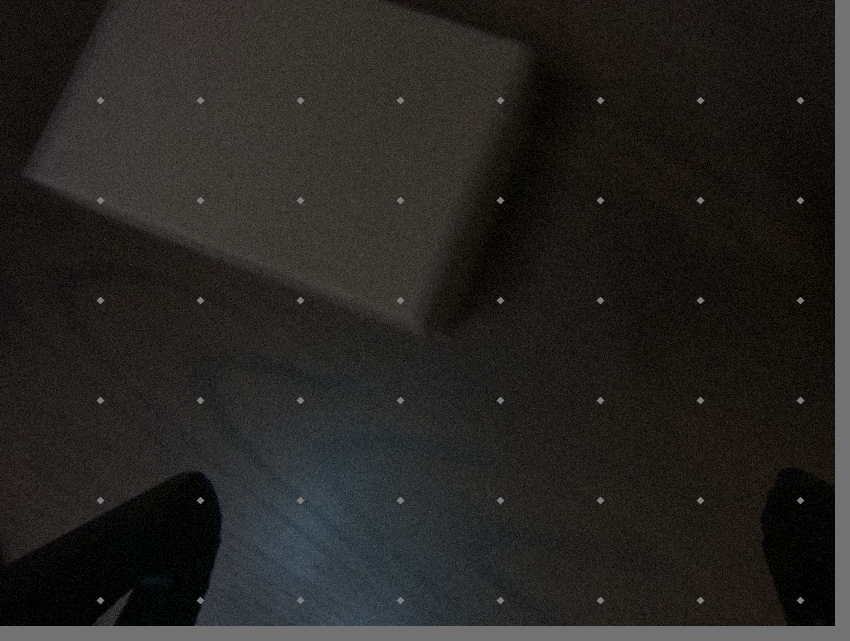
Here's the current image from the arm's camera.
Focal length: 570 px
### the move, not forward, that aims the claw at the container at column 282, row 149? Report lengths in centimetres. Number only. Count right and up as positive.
(-9.1, 3.3)

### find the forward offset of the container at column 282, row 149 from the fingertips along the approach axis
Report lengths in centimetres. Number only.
18.5

